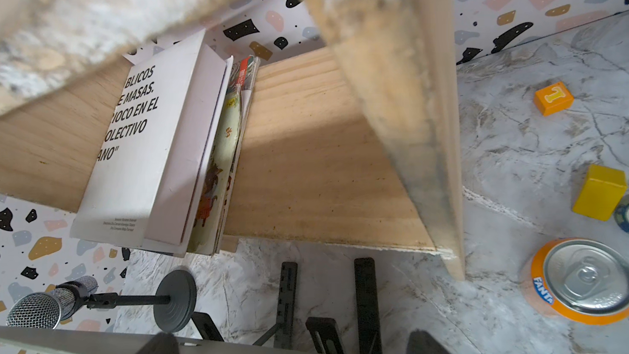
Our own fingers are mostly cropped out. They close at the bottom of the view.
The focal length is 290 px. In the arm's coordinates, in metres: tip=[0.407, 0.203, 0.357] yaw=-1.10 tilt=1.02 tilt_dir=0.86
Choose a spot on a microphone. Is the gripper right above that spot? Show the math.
Microphone: pixel (41, 309)
Spot straight below the gripper: (437, 335)
Error right in the picture ≈ -0.401 m
Error up in the picture ≈ 0.021 m
Picture right, in the arm's axes = (cos(yaw), sin(yaw)) = (cos(-1.10), sin(-1.10)) = (0.454, -0.891)
Picture up, in the arm's axes = (-sin(yaw), cos(yaw)) = (0.891, 0.454)
Move = error right · picture right + error up · picture up = -0.401 · (0.454, -0.891) + 0.021 · (0.891, 0.454) = (-0.163, 0.367) m
Goal = tip + move = (0.407, 0.203) + (-0.163, 0.367) = (0.244, 0.570) m
Length of the move = √((-0.163)² + 0.367²) = 0.402 m
Lined up (within 0.02 m)? 0.402 ≥ 0.02, so no
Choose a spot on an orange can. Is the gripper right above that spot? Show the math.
Orange can: pixel (579, 279)
Spot straight below the gripper: (437, 335)
Error right in the picture ≈ 0.126 m
Error up in the picture ≈ 0.040 m
Picture right, in the arm's axes = (cos(yaw), sin(yaw)) = (cos(-1.10), sin(-1.10)) = (0.454, -0.891)
Picture up, in the arm's axes = (-sin(yaw), cos(yaw)) = (0.891, 0.454)
Move = error right · picture right + error up · picture up = 0.126 · (0.454, -0.891) + 0.040 · (0.891, 0.454) = (0.093, -0.094) m
Goal = tip + move = (0.407, 0.203) + (0.093, -0.094) = (0.500, 0.109) m
Length of the move = √(0.093² + (-0.094)²) = 0.132 m
Lined up (within 0.02 m)? 0.132 ≥ 0.02, so no
